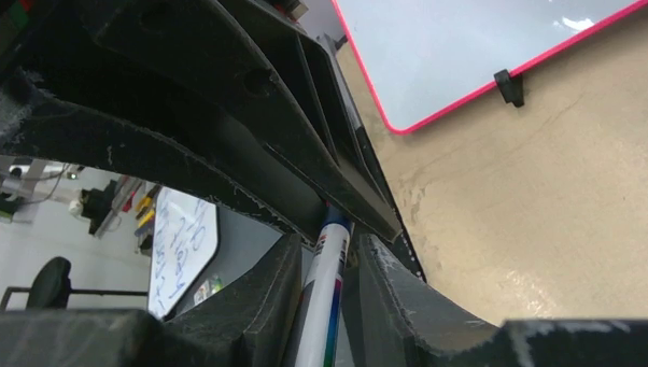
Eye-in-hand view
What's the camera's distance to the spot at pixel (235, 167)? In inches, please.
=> Around 5.8 in
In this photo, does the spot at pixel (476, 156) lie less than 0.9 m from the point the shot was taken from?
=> Yes
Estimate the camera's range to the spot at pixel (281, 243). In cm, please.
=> Around 12.8 cm
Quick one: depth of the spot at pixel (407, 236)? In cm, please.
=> Around 50.5 cm
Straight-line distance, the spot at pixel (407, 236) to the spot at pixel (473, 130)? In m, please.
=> Around 0.132 m
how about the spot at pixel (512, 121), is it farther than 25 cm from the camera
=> Yes
